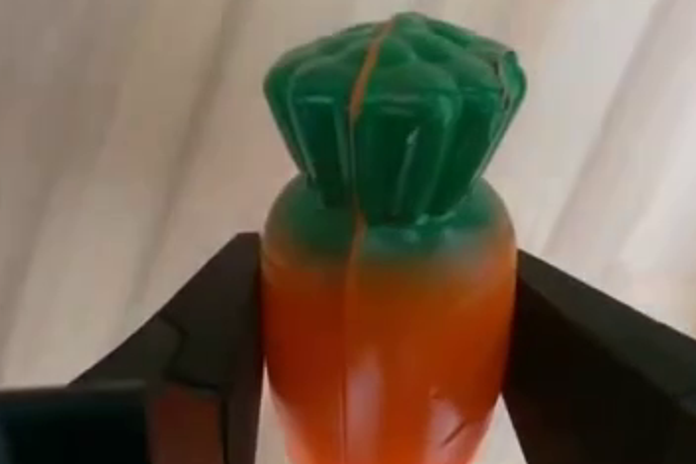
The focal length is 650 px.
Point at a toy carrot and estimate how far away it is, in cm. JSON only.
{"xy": [398, 93], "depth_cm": 7.5}
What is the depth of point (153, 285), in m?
0.141
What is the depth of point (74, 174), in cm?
12.9
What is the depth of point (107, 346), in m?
0.144
